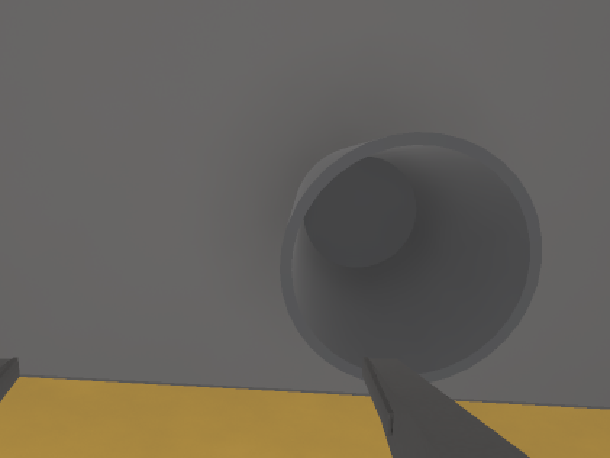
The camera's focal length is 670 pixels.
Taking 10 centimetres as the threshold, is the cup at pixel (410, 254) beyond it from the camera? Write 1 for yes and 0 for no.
1
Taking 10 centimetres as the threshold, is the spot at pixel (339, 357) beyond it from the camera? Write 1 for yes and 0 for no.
1
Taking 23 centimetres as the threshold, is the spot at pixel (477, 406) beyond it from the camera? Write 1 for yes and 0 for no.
1
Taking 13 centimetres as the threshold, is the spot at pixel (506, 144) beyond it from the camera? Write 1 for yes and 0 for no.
1
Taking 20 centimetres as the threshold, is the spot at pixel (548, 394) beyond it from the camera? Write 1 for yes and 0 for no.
1
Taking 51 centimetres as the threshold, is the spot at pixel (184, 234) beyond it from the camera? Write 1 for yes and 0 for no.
0
